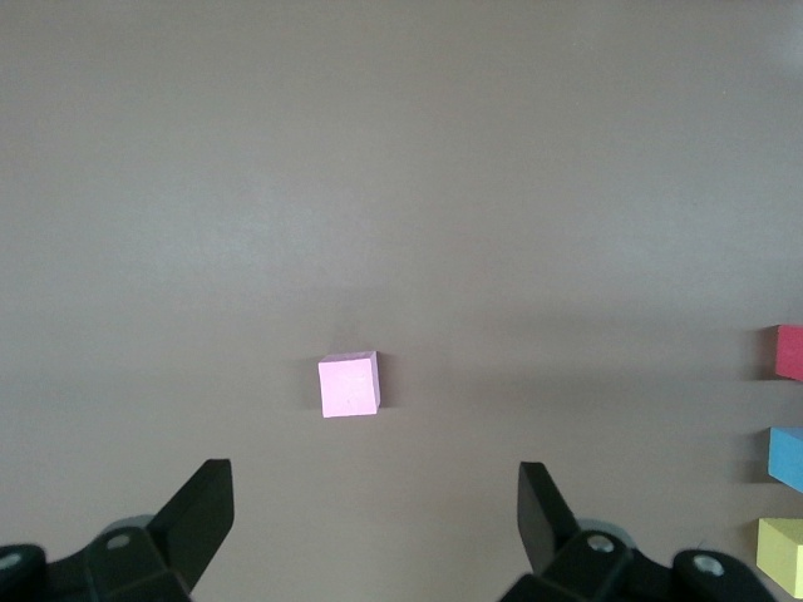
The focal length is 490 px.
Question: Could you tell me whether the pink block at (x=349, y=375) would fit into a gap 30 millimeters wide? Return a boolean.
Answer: false

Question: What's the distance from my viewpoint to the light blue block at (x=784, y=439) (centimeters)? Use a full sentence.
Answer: The camera is separated from the light blue block at (x=784, y=439) by 56.3 centimeters.

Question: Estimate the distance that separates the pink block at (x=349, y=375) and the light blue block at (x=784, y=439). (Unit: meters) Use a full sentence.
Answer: A straight line from the pink block at (x=349, y=375) to the light blue block at (x=784, y=439) would be 0.512 meters long.

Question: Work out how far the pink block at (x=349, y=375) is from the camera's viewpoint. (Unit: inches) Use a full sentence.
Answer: The pink block at (x=349, y=375) appears at a camera distance of 21.1 inches.

